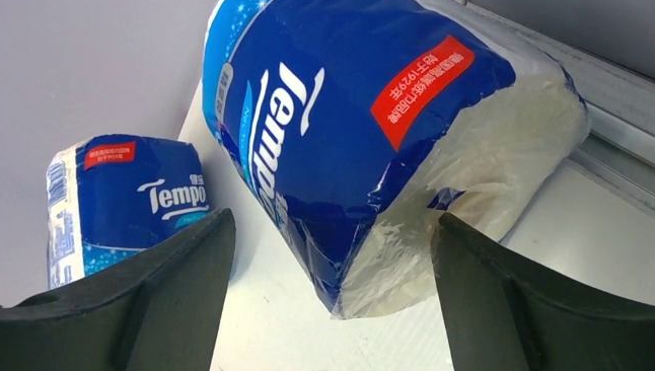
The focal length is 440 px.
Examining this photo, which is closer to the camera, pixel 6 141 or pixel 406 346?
pixel 406 346

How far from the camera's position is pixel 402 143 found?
110 mm

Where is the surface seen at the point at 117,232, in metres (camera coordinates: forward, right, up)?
(0.276, -0.130, -0.029)

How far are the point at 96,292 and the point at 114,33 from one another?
303 millimetres

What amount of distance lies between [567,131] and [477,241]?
60mm

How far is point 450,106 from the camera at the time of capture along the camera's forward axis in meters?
0.106

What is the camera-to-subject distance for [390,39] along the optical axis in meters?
0.121

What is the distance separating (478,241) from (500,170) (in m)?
0.035

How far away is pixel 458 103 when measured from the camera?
0.346 feet

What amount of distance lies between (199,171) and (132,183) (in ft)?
0.181

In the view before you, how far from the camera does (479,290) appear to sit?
0.324 ft

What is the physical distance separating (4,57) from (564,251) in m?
0.352

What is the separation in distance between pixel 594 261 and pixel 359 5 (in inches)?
5.06

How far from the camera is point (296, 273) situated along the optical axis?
283mm

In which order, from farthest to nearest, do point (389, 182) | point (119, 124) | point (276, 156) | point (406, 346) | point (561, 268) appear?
1. point (119, 124)
2. point (406, 346)
3. point (561, 268)
4. point (276, 156)
5. point (389, 182)

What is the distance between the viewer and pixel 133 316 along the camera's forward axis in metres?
0.076

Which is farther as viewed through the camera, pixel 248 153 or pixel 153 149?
pixel 153 149

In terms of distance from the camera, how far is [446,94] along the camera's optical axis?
0.351 feet

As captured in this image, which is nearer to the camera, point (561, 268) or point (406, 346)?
point (561, 268)

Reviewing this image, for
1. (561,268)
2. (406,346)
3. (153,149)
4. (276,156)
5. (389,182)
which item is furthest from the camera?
(153,149)

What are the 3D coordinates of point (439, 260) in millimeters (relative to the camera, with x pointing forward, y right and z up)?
(135, 34, -23)

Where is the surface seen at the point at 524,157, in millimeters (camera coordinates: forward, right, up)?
(139, 63, 9)

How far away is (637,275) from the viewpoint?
15.5 centimetres
